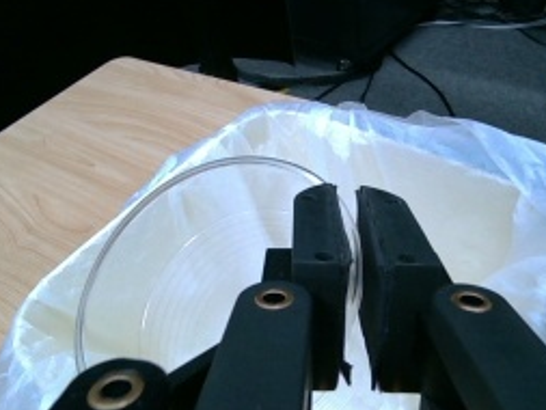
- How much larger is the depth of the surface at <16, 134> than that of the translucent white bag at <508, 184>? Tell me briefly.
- Roughly 40.3cm.
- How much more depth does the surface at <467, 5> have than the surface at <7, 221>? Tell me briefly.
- Just about 139.3cm.
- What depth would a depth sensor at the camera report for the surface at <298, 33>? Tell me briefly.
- Depth: 163.0cm.
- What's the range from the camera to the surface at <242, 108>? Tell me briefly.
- Estimated at 50.6cm.
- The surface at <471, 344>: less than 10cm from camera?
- Yes.
